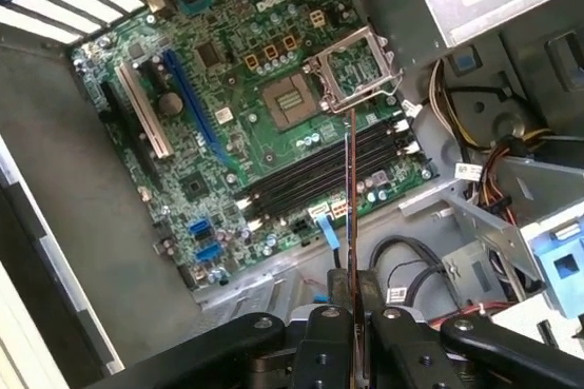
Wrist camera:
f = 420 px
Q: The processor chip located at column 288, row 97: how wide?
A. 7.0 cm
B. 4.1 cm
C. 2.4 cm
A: B. 4.1 cm
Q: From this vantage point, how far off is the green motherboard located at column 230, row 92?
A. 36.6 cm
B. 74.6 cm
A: A. 36.6 cm
